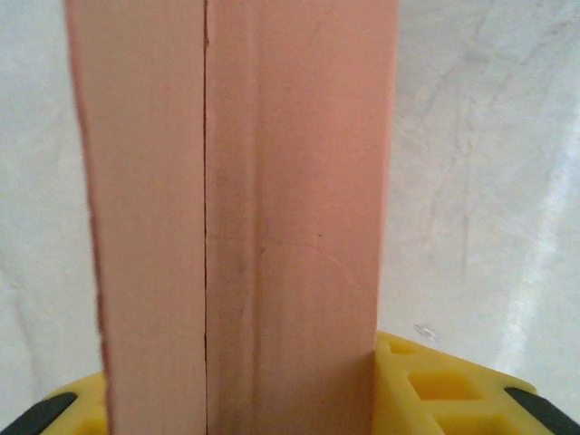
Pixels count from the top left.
<question>Which one is farther, camera-wise: pixel <385, 279> or the box at pixel <272, 199>? Return JSON.</question>
<answer>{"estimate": "pixel <385, 279>"}</answer>
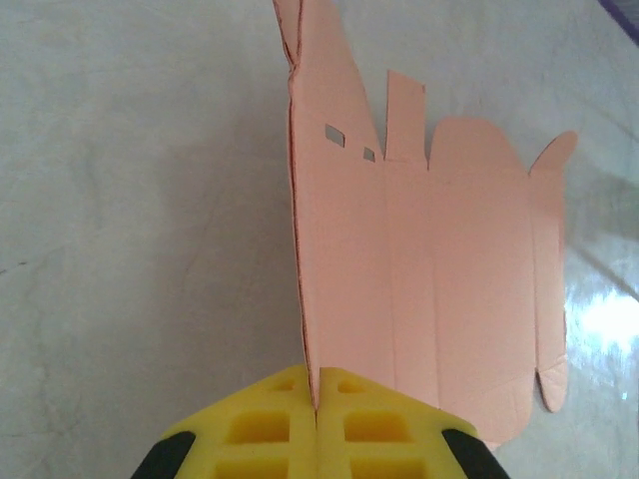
<question>Which one is farther, camera-wise: pixel <433, 116> or the paper box at pixel <439, 259>? Return JSON.</question>
<answer>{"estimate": "pixel <433, 116>"}</answer>
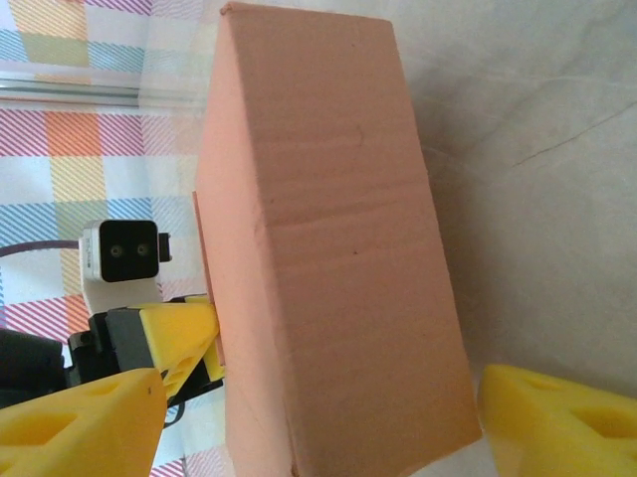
<question>Which one is farther, camera-wise: pixel <584, 302> or pixel <127, 96>? Return JSON.</question>
<answer>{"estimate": "pixel <127, 96>"}</answer>
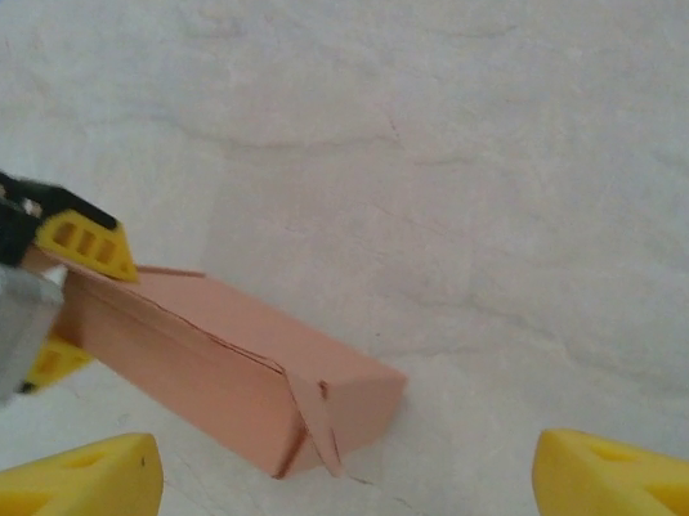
<question>Which one is farther, camera-wise: the box at pixel <228, 358> or pixel <325, 146>? Return JSON.</question>
<answer>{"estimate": "pixel <325, 146>"}</answer>
